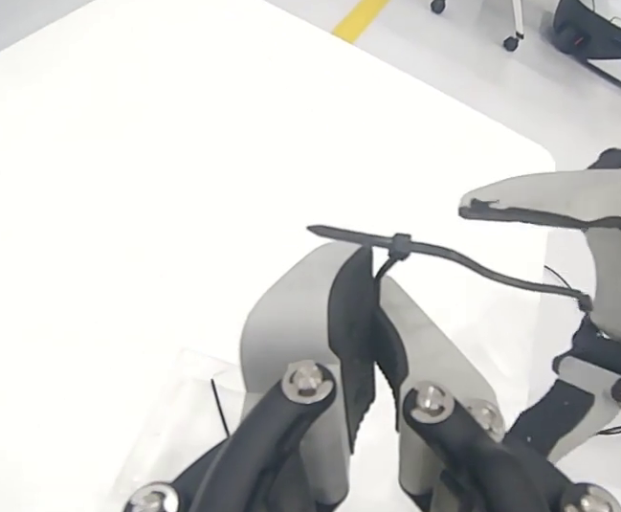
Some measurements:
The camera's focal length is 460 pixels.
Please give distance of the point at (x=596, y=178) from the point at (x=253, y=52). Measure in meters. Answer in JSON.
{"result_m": 0.519}
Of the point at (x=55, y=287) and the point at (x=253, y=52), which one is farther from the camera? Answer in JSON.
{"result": "point at (x=253, y=52)"}
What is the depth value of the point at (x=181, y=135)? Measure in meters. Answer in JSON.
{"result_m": 0.476}
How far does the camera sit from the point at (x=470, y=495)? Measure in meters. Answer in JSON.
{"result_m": 0.071}
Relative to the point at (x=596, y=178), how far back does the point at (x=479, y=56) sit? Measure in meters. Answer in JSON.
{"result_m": 1.956}
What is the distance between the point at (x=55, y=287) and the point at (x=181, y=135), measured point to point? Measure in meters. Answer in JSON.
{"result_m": 0.196}
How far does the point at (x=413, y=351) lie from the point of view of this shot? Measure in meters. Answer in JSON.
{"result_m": 0.099}
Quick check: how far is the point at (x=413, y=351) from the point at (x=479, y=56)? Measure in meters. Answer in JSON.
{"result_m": 2.353}
